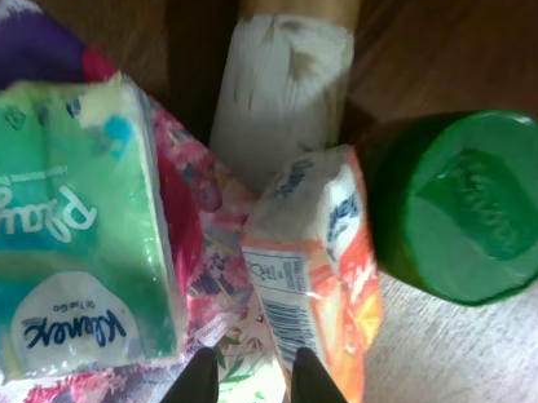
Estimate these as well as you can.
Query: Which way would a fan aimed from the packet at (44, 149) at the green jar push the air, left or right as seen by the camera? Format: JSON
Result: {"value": "right"}
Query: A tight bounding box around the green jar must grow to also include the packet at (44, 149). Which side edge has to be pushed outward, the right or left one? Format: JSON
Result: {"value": "left"}
